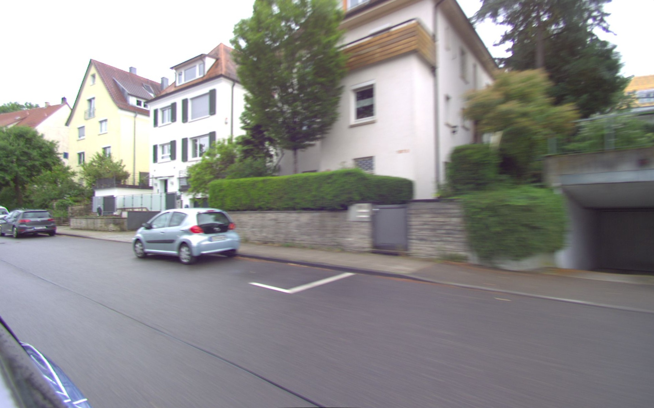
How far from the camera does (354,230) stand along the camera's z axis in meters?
9.79

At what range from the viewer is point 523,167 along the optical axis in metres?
9.20

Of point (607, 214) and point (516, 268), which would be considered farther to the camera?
point (607, 214)

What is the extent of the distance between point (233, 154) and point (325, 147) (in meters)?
5.16

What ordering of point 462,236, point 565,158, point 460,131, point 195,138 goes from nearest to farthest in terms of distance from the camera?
point 462,236, point 565,158, point 460,131, point 195,138

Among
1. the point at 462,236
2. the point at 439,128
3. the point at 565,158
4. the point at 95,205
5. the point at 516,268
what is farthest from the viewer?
the point at 95,205

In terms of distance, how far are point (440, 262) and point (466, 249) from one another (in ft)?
2.17

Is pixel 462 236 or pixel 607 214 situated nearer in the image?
pixel 462 236

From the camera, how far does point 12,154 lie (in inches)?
1169

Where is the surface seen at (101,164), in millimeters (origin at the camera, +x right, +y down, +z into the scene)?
(-19760, -3325, 30470)

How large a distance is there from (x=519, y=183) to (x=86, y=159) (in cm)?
4164

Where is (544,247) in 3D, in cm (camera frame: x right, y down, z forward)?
(460, 90, 701)

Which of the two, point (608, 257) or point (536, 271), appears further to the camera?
point (608, 257)

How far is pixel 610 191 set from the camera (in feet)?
31.7

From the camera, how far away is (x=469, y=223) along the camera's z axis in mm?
7750

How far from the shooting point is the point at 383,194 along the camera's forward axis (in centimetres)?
1056

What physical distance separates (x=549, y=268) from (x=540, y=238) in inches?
60.0

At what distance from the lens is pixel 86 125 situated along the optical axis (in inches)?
1457

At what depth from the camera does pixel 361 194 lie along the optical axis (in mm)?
9923

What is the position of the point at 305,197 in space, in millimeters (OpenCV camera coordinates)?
(-523, -162, 10907)

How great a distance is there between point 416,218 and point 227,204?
25.9 feet

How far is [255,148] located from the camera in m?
15.7

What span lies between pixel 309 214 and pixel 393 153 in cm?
411
